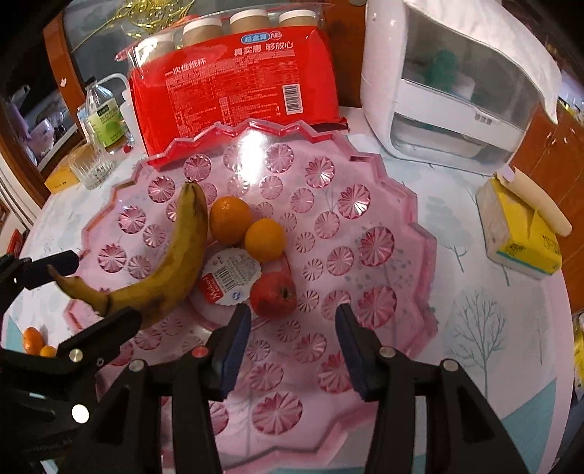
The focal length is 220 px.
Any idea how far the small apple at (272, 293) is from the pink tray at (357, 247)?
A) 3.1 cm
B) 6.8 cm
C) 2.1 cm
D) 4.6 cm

B

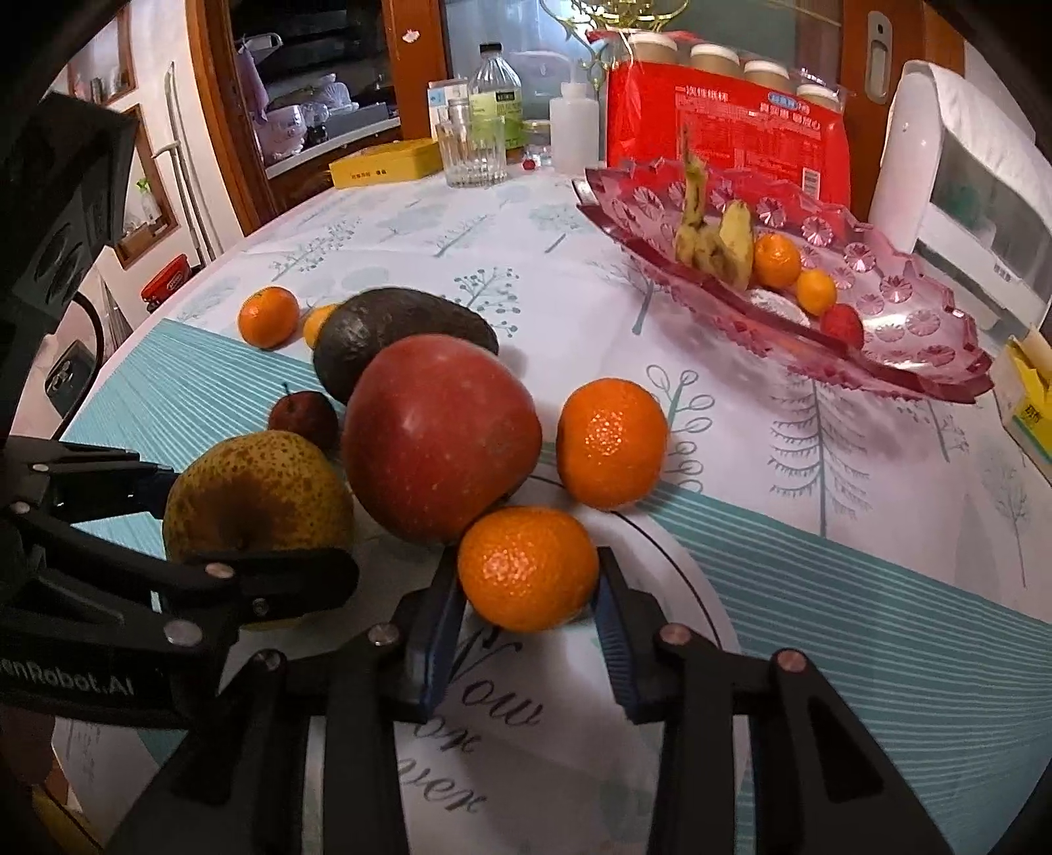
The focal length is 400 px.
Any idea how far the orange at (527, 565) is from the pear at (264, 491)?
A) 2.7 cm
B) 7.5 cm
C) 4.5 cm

B

